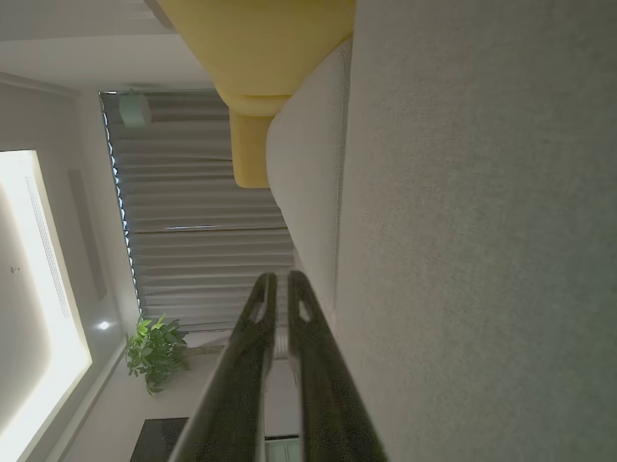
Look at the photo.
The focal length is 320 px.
Comparing how far the point at x=0, y=228 and the point at x=187, y=347 are from the camera, the farther is the point at x=187, y=347.
Comparing how far the point at x=137, y=356 and the point at x=502, y=434 are from the camera, the farther is the point at x=137, y=356.
Comparing how far the point at x=137, y=86 and the point at x=133, y=259 are from the camera, the farther is the point at x=133, y=259.
As the crow flies, the point at x=137, y=86 to the point at x=502, y=434 is 3.82 m.
The z-distance from the camera to the point at x=107, y=326 is 3.56 m.
